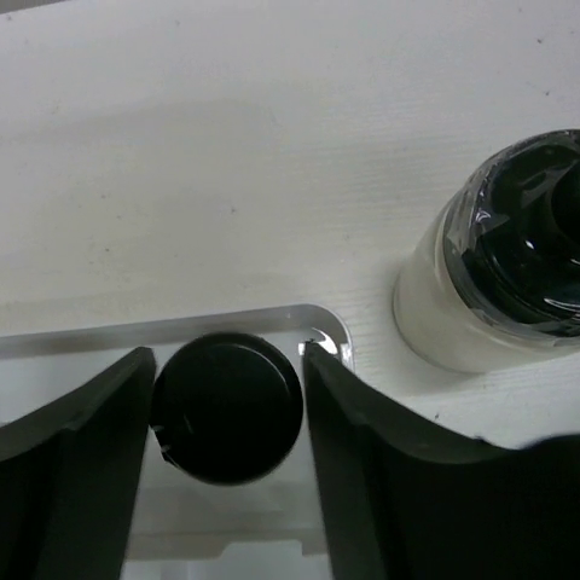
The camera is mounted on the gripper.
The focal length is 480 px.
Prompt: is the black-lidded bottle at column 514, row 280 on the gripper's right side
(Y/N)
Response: Y

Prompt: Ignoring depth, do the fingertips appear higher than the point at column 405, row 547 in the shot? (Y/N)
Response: Y

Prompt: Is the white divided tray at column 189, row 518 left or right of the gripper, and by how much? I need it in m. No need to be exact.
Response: left: 0.02

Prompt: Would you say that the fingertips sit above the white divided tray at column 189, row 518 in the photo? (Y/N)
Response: Y

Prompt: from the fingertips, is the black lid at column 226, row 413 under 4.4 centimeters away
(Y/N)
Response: Y

